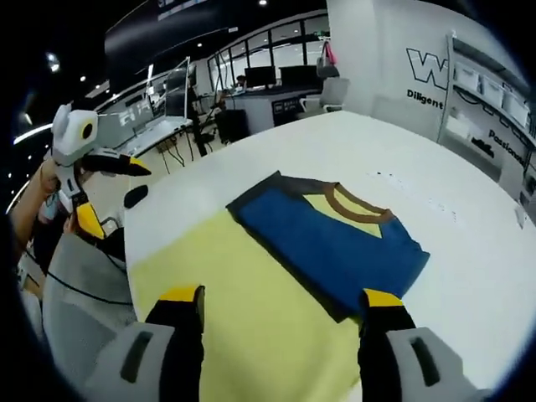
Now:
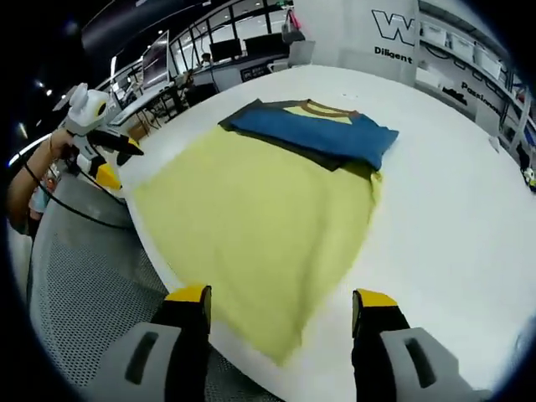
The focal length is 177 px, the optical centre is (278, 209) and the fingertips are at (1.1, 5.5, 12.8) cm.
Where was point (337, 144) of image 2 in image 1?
[356, 279]
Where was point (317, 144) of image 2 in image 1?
[331, 277]
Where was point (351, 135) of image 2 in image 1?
[376, 261]
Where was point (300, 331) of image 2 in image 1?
out of view
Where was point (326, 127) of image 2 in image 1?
[348, 243]
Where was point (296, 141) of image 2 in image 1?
[306, 269]
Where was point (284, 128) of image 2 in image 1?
[298, 238]
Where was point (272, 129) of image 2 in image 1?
[284, 238]
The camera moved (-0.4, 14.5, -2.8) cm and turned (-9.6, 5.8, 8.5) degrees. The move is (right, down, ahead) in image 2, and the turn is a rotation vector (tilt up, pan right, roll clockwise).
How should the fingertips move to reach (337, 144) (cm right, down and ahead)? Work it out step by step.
Same point in image 1: (356, 279)
Lens distortion: too large to triangulate
Depth by eye ~ 24.5 cm
Right of the camera ~ 9.1 cm
Down from the camera ~ -10.0 cm
Offset = (right, down, depth) - fingertips = (9.1, -10.0, 24.5) - (1.1, 5.5, 12.8) = (8.0, -15.5, 11.7) cm
Between the fingers? no
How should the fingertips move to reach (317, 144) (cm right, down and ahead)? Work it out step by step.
Same point in image 1: (331, 277)
Lens distortion: too large to triangulate
Depth by eye ~ 25.2 cm
Right of the camera ~ 6.1 cm
Down from the camera ~ -10.0 cm
Offset = (right, down, depth) - fingertips = (6.1, -10.0, 25.2) - (1.1, 5.5, 12.8) = (5.0, -15.5, 12.4) cm
Between the fingers? no
